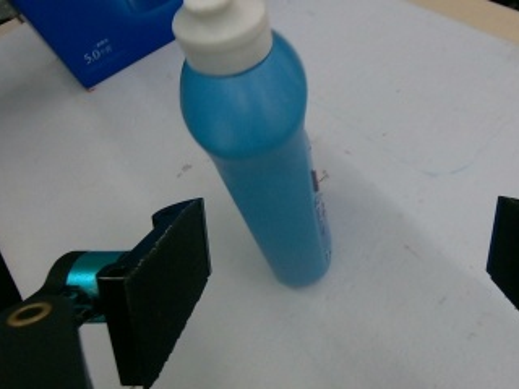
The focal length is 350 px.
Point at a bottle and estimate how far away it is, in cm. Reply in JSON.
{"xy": [244, 78], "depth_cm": 11.8}
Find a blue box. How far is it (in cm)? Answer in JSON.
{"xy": [99, 33], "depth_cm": 38.3}
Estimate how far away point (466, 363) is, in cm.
22.0
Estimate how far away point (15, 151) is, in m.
0.367
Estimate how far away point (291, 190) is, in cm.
15.6
